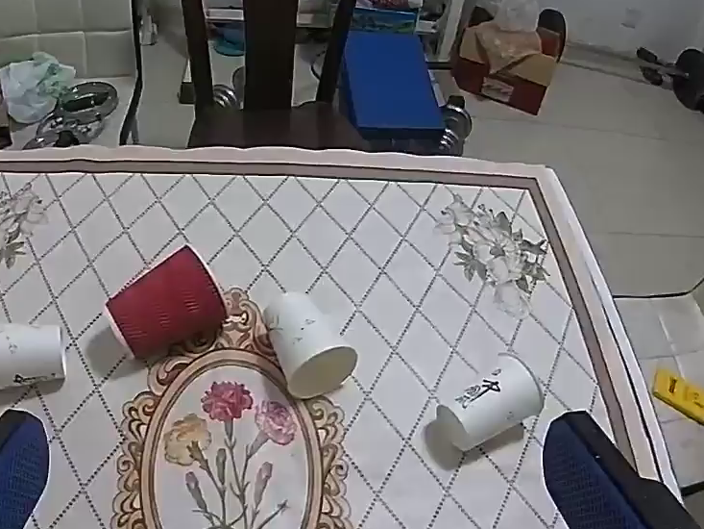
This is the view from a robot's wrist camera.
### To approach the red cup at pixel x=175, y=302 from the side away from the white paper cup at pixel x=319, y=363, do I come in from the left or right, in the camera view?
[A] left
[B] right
A

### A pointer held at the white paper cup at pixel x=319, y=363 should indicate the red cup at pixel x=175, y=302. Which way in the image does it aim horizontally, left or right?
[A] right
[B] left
B

